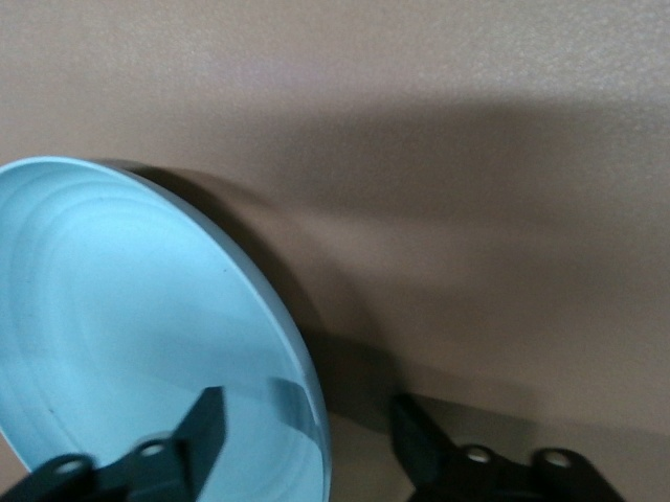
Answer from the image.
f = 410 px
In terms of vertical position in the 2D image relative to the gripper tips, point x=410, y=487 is further down.
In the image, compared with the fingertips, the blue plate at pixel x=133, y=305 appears higher.
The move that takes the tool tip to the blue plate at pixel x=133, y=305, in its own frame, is 9 cm to the left, 3 cm up and 3 cm forward.
